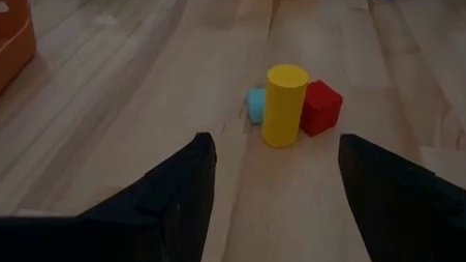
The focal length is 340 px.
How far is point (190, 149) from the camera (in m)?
0.091
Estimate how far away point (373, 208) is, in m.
0.084
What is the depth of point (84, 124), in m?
0.272
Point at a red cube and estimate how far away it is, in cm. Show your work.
Pixel: (320, 107)
Edges: (316, 135), (326, 84)
Span in pixels = √((326 - 316)² + (135 - 84)²) = 52 px
Actual span ≈ 4.2 cm
Depth = focal length × actual span / span in pixels = 340 × 4.2 / 52 = 27.5 cm
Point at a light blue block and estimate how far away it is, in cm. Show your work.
Pixel: (256, 106)
Edges: (255, 88), (255, 123)
Span in pixels = 123 - 88 = 35 px
Actual span ≈ 3.0 cm
Depth = focal length × actual span / span in pixels = 340 × 3.0 / 35 = 29.1 cm
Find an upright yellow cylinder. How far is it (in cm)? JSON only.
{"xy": [284, 104], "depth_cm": 23.5}
